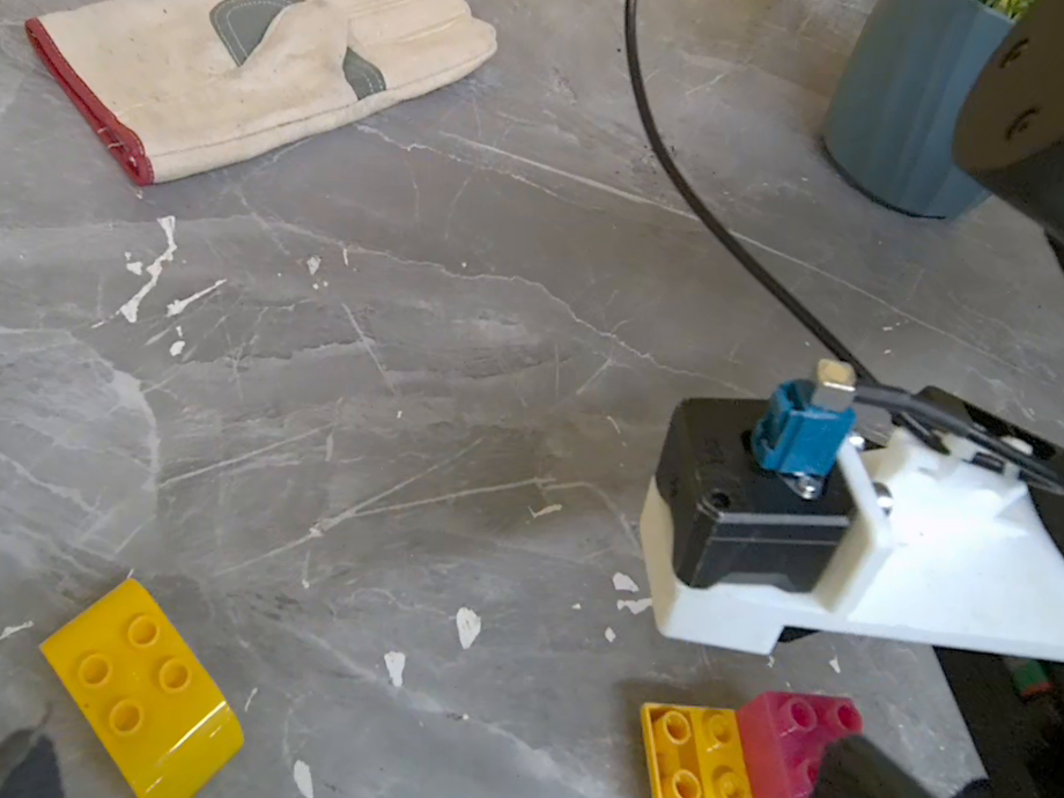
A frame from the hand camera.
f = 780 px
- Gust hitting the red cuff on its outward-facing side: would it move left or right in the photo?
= right
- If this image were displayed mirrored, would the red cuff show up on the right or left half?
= right
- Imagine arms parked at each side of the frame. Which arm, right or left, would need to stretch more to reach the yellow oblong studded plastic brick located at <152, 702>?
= right
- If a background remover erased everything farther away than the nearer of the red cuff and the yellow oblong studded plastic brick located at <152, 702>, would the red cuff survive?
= no
